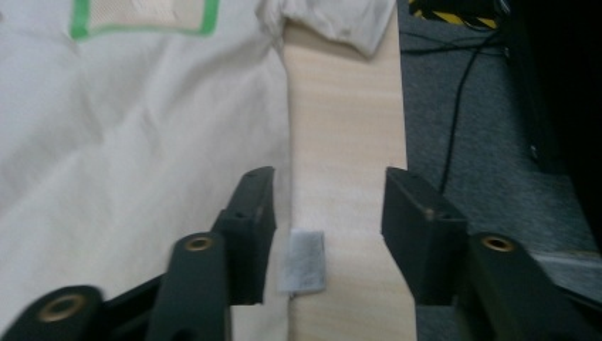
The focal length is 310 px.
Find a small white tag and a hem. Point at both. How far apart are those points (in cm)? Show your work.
Small white tag: at (301, 260), depth ≈ 14.7 cm
Hem: at (284, 188), depth ≈ 16.1 cm
Gap in the image plane ≈ 3.5 cm
Depth gap = 16.1 − 14.7 = 1.4 cm
Straight-line distance = √(gap in the image plane² + depth gap²) = √(3.5² + 1.4²) = 3.8 cm
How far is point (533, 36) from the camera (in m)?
1.010
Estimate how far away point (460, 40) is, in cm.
117.5
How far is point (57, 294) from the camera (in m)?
0.056
